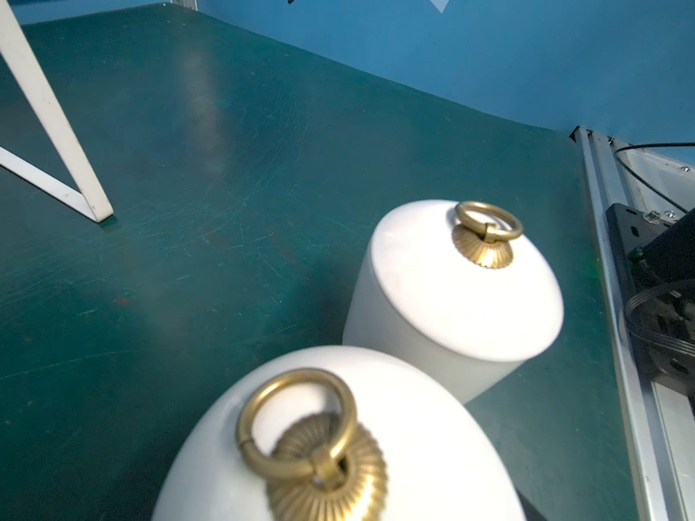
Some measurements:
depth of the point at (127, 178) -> 21.8 cm
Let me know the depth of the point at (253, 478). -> 5.5 cm
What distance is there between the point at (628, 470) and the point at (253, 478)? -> 20.4 cm
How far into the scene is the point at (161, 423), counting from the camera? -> 12.5 cm
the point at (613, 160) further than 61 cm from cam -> no
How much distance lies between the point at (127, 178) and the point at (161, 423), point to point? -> 17.7 cm
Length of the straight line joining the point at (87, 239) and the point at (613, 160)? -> 56.3 cm
